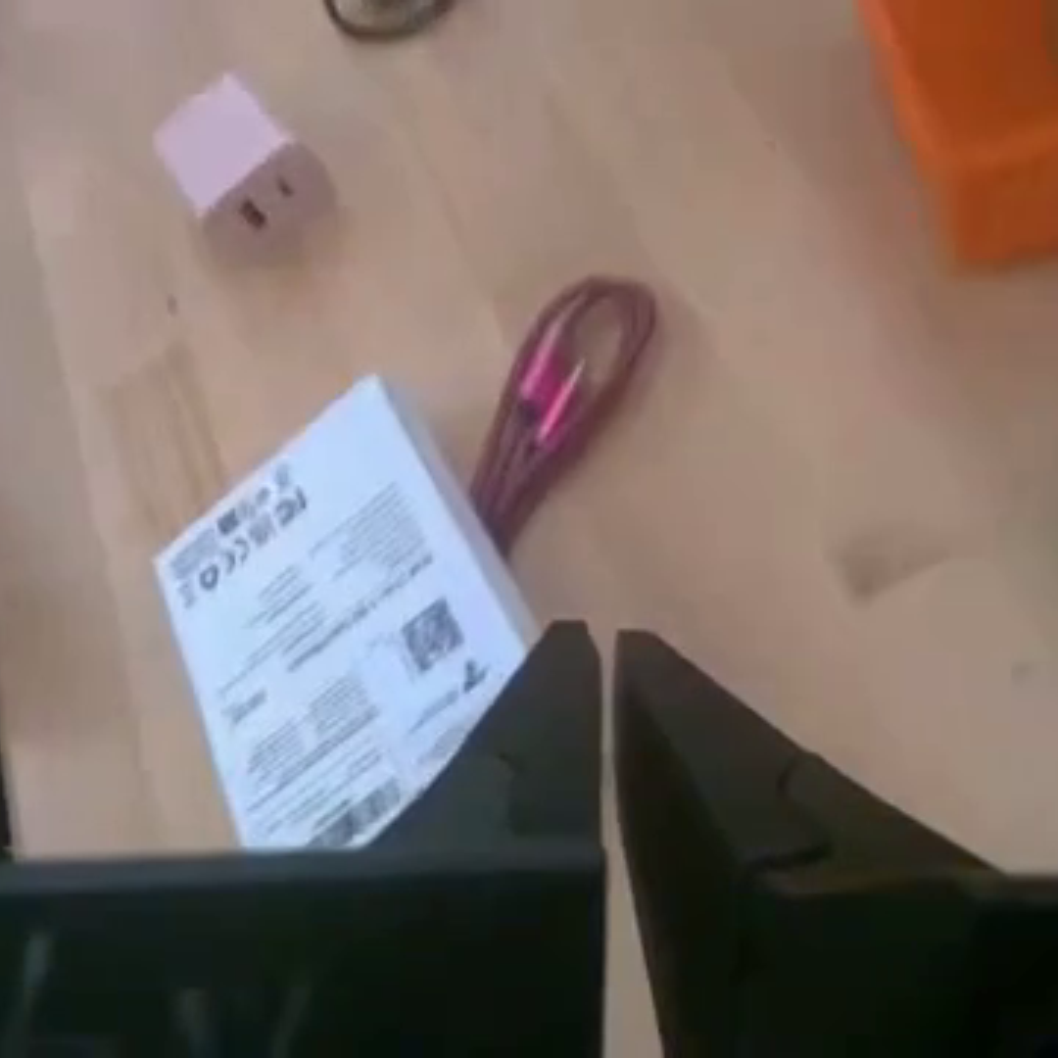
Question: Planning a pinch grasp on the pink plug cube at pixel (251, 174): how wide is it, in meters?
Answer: approx. 0.04 m

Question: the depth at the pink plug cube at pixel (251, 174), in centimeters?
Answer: approx. 29 cm

